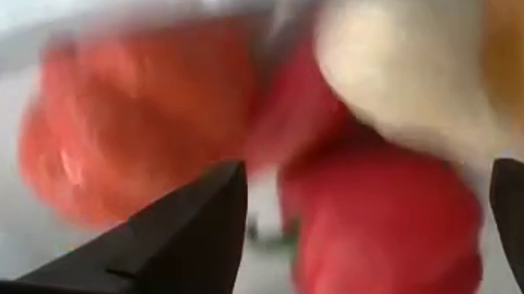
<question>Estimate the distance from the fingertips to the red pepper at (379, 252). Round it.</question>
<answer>7 cm</answer>
